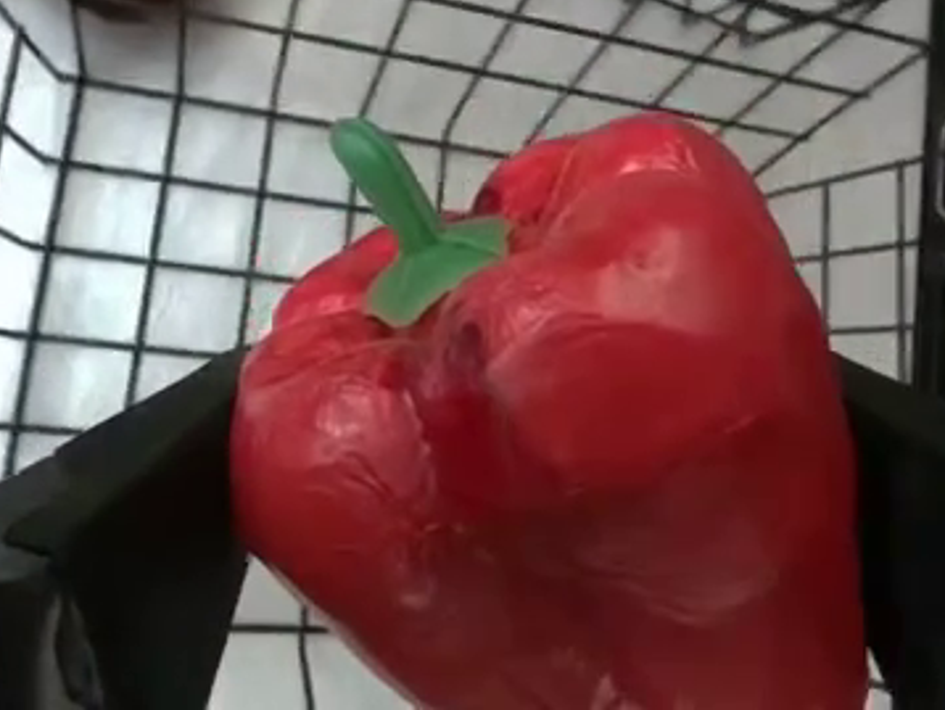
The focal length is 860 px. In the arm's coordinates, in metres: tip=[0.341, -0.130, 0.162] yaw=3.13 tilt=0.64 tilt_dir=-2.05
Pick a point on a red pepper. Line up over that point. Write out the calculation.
Red pepper: pixel (550, 418)
Where the gripper would land: (528, 392)
Error right in the picture: about -0.014 m, ignoring height (the point only appears right of the landing spot because of the viewpoint)
Error up in the picture: about -0.004 m
Picture right, in the arm's axes = (cos(yaw), sin(yaw)) = (cos(3.13), sin(3.13)) = (-1.000, 0.012)
Picture up, in the arm's axes = (-sin(yaw), cos(yaw)) = (-0.012, -1.000)
Move = error right * picture right + error up * picture up = -0.014 * (-1.000, 0.012) + (-0.004) * (-0.012, -1.000) = (0.014, 0.004) m
Target = tip + move = (0.341, -0.130) + (0.014, 0.004) = (0.355, -0.126) m
Length of the move = sqrt(0.014^2 + 0.004^2) = 0.015 m
Lined up to begin with (within 0.02 m)? 0.015 < 0.02, so yes
